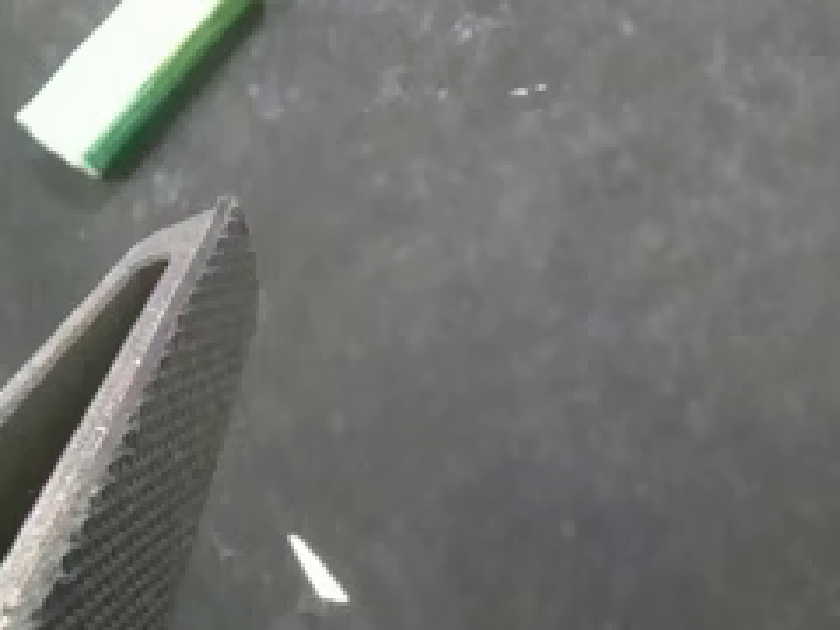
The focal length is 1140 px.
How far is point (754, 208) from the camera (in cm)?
30.4
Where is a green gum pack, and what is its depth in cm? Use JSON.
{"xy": [141, 57], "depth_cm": 34.4}
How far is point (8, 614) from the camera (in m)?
0.081
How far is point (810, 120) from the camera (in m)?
0.313
